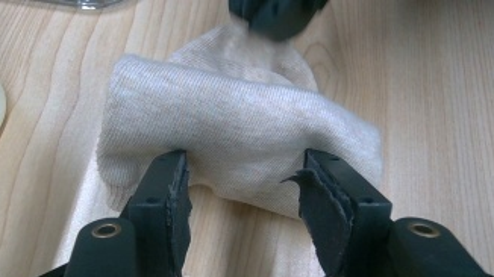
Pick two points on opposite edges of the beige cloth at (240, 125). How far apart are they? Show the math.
True size ≈ 5.8 cm
Edge pixels: (237, 200), (245, 28)
Apparent size = sqrt((245 - 237)^2 + (200 - 28)^2) = 172 px
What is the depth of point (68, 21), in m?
0.172
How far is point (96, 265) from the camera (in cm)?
5.3
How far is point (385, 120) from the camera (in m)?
0.155
